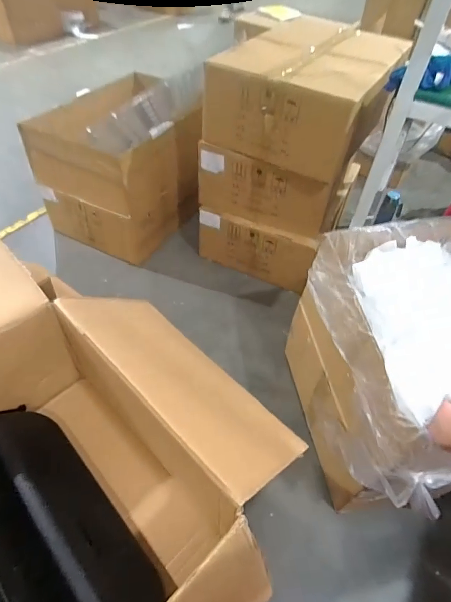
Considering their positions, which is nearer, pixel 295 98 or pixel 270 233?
pixel 295 98

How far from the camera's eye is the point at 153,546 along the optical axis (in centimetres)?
71.4

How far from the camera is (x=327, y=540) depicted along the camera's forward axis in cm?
102.3

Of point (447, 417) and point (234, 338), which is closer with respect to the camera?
point (447, 417)

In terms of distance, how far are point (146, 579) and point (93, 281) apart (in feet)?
3.618

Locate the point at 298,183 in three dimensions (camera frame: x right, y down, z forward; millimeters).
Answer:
(240, -388, 1257)

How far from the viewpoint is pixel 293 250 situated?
1402 mm

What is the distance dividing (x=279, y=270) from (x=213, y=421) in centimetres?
90.9

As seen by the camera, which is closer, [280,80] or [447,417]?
[447,417]

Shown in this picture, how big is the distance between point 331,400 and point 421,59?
2.763ft

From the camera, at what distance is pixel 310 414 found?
1.126 metres

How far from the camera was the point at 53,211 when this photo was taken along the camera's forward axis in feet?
5.119

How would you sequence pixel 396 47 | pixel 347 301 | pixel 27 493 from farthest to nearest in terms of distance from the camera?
pixel 396 47 > pixel 347 301 > pixel 27 493

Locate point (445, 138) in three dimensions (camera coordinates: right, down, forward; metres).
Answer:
(1.319, -0.975, 2.279)

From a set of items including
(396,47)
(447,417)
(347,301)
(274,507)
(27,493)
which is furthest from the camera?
(396,47)

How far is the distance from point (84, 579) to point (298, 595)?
0.559 meters

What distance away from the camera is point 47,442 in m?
0.755

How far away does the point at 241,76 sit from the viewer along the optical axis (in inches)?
41.92

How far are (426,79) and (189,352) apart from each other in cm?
88.7

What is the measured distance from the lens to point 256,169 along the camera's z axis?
4.212ft

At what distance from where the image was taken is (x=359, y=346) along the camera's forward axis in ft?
2.540

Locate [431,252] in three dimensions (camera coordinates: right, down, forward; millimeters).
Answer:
(493, -116, 908)

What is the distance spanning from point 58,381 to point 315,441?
717 millimetres
